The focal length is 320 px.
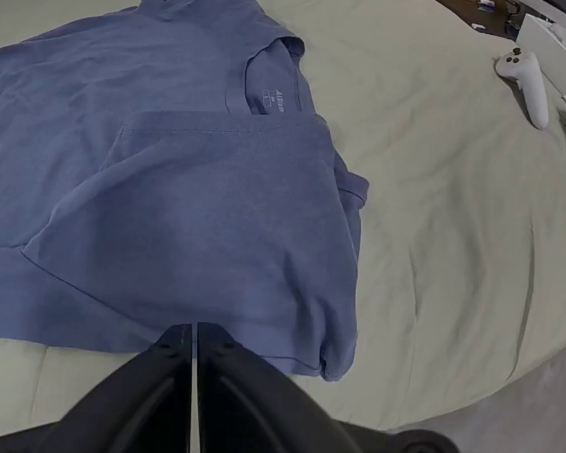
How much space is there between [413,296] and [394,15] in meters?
0.425

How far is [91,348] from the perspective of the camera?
16.1cm

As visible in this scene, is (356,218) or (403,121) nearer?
(356,218)

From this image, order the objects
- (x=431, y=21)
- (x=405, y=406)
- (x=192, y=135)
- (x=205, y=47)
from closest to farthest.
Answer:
(x=405, y=406), (x=192, y=135), (x=205, y=47), (x=431, y=21)

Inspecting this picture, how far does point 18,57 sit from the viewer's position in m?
0.293

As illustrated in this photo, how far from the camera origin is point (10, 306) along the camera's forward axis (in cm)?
15.8

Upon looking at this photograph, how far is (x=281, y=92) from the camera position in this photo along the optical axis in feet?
0.893

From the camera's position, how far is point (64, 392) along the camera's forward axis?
150mm

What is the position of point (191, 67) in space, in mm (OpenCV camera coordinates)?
(-89, -166, 296)

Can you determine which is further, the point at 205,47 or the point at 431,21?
the point at 431,21

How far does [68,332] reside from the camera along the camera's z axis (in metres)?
0.162

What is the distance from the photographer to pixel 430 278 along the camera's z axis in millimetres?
208

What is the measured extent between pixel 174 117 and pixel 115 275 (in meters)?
0.125

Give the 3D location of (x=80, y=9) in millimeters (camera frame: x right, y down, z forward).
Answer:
(-337, -392, 397)

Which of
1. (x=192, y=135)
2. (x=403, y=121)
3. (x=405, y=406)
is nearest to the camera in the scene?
(x=405, y=406)

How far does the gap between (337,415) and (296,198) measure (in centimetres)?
13.2

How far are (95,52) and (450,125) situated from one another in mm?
411

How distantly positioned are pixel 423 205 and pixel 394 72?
6.87 inches

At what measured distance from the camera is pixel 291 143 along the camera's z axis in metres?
0.219

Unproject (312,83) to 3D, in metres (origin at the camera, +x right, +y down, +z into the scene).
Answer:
(0.035, -0.139, 0.298)

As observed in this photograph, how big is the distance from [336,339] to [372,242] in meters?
0.073

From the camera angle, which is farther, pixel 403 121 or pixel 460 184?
pixel 403 121

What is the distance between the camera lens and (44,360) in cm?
15.6
